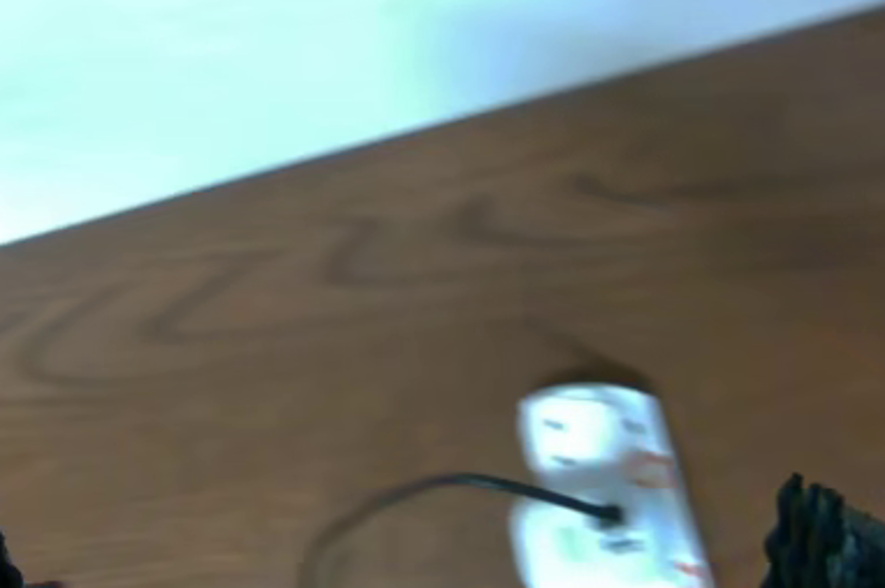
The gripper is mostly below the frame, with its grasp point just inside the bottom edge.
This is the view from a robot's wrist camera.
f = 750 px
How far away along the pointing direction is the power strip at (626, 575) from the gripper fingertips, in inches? around 7.5 in
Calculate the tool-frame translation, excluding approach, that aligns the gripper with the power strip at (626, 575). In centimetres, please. right: 11.6 cm and down: 18.2 cm
